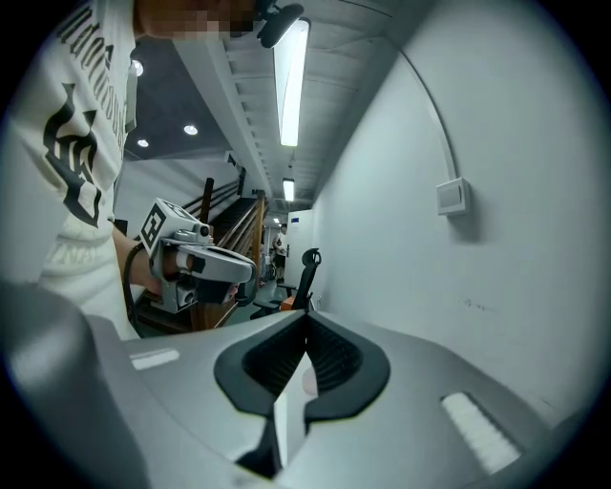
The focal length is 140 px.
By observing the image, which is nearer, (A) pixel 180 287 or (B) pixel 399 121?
(A) pixel 180 287

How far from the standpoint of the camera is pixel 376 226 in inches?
28.94

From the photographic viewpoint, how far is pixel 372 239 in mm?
770

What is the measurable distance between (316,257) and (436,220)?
121.8 cm

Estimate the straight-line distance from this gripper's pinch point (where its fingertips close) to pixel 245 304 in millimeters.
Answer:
2717

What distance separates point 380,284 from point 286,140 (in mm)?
1537

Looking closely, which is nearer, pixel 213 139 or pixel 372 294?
pixel 372 294

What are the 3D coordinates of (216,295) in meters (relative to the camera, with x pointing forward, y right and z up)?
(0.192, -0.140, -0.082)

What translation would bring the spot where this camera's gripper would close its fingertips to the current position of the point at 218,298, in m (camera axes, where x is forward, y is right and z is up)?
(0.087, -0.131, -0.034)

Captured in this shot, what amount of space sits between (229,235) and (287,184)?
4.710 feet

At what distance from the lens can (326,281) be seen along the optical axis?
166.4 centimetres

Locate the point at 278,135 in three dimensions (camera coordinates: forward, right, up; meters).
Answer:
(1.679, -0.397, 1.449)

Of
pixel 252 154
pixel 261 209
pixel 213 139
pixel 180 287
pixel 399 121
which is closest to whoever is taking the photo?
pixel 180 287

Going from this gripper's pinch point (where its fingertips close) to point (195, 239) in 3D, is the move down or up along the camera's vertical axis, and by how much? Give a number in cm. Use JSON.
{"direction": "up", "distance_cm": 5.7}

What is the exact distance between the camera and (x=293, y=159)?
227.0cm

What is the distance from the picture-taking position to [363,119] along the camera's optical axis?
87.1 cm

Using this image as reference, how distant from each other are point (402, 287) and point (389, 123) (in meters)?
0.809

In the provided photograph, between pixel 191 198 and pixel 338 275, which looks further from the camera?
pixel 191 198

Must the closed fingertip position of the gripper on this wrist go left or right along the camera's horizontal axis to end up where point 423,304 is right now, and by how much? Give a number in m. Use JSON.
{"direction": "right", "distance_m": 0.387}

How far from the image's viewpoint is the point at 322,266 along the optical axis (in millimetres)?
1976

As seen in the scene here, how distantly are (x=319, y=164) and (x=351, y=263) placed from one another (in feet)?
6.799

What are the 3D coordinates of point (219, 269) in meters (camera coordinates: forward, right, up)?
(0.166, -0.113, -0.036)

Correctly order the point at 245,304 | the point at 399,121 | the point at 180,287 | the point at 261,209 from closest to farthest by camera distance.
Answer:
the point at 180,287, the point at 399,121, the point at 245,304, the point at 261,209

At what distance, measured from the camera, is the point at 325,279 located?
175.4cm

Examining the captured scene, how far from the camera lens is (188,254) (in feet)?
0.542

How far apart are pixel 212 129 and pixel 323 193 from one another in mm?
5131

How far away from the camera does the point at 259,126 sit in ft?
4.896
